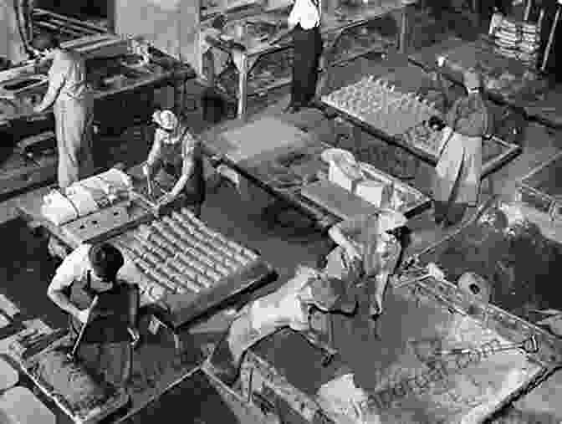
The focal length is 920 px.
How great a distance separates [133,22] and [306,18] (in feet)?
6.95

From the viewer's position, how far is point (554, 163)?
28.3 feet

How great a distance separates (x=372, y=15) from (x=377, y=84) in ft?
4.64

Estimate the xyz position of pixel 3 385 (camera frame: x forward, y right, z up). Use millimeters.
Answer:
(6051, -1815, -1133)

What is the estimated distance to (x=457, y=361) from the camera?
656cm

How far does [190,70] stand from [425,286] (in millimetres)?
3897

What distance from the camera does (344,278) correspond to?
273 inches

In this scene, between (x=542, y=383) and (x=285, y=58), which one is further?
(x=285, y=58)

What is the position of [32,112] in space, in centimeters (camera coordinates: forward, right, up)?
(865, -233, 93)

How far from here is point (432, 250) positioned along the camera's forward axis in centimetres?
740

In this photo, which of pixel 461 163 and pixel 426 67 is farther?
pixel 426 67

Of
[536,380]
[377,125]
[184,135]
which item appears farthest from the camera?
[377,125]

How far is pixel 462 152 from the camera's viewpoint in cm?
851

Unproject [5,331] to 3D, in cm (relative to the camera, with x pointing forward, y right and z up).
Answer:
(672, -200, -87)

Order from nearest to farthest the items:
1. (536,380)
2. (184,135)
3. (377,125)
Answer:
(536,380), (184,135), (377,125)

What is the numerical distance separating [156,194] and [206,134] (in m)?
1.57

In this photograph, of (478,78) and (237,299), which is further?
(478,78)

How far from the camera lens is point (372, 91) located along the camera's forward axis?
985 centimetres

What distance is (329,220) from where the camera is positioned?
7.89 metres

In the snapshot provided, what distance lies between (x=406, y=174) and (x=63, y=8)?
498cm

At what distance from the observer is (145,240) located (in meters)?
7.12

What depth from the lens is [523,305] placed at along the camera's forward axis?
7.43 metres

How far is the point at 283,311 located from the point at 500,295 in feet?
7.37
